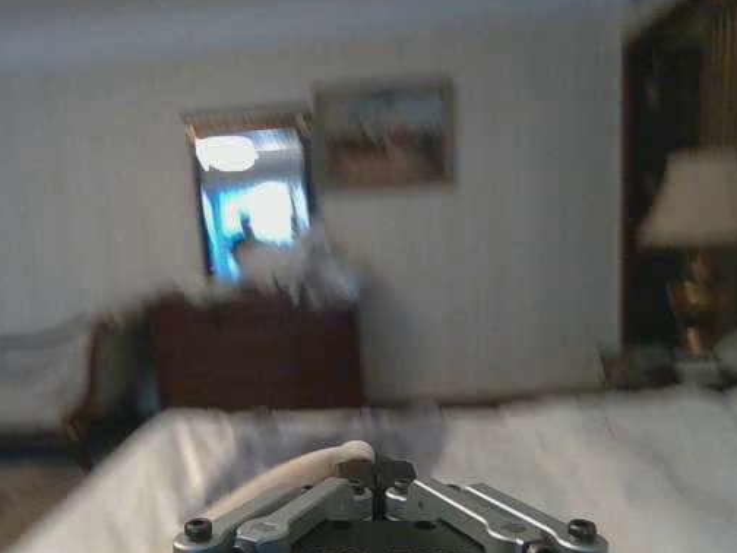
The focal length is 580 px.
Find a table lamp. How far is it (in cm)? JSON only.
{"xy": [699, 204], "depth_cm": 201.5}
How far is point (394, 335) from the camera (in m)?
3.602
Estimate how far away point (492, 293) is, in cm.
351.9
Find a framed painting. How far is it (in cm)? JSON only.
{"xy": [380, 130], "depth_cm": 337.8}
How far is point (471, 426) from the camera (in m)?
1.583
